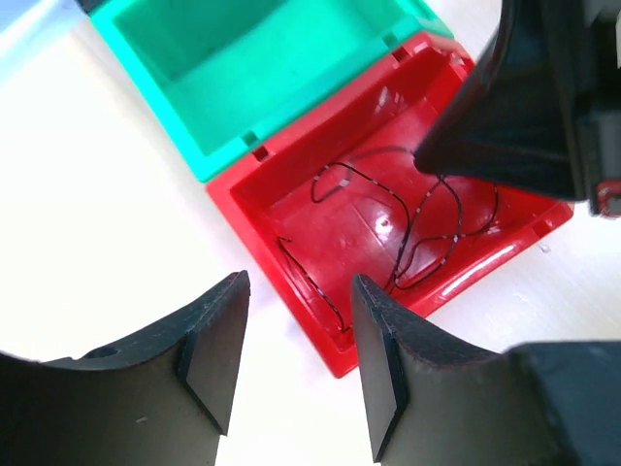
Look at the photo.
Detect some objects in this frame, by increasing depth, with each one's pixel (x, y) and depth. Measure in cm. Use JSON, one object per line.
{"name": "red plastic bin", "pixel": [265, 196], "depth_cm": 24.1}
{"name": "green plastic bin", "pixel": [221, 78], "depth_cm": 27.9}

